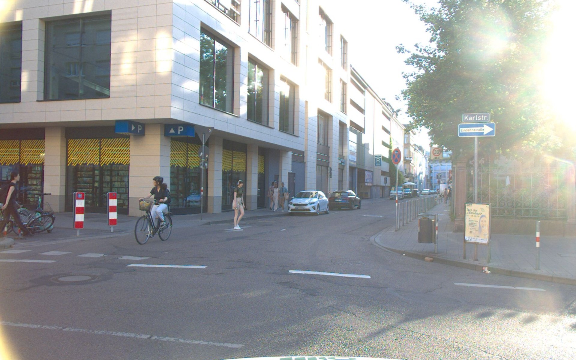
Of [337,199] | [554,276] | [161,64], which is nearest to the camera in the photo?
[554,276]

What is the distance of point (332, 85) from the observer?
157 feet

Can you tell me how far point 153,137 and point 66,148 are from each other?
4885 millimetres

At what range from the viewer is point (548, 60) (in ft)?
51.5

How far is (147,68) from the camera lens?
19029 mm

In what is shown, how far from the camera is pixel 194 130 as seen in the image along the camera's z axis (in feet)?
67.7

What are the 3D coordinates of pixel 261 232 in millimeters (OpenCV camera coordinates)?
(-1082, 1816, 16609)

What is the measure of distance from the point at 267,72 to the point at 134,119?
1187 centimetres

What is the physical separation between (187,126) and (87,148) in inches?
211

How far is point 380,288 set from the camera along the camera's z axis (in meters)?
7.68

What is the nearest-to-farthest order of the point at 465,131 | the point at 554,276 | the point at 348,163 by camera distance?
1. the point at 554,276
2. the point at 465,131
3. the point at 348,163

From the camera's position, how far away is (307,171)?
3987cm

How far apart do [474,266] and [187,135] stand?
13208mm

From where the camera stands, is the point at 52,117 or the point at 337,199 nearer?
the point at 52,117

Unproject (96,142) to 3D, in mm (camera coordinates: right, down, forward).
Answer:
(-8813, -1494, 21786)

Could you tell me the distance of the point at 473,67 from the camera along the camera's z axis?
1646 centimetres

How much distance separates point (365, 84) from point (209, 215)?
45473 millimetres

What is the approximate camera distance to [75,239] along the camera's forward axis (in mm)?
13205

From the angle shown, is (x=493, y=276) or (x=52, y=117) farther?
(x=52, y=117)

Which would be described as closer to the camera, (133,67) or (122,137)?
(133,67)

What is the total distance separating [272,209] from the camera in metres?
31.4

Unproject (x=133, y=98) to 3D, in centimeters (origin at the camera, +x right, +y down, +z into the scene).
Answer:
(-633, -296, 1921)

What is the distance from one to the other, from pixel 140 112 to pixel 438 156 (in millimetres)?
13444
